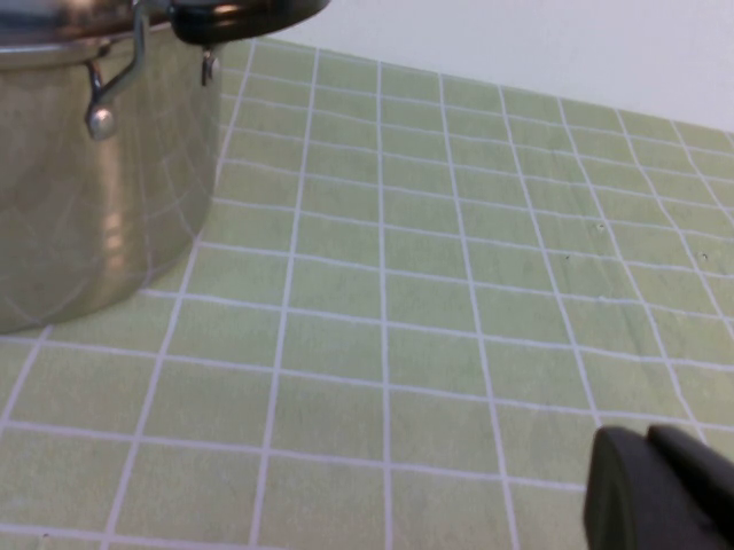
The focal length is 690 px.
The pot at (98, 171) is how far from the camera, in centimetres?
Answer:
26
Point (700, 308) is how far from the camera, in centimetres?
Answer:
41
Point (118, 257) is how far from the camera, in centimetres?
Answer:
30
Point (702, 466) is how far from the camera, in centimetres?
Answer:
10
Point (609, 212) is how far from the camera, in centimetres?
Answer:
47
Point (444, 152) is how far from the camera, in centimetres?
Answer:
49
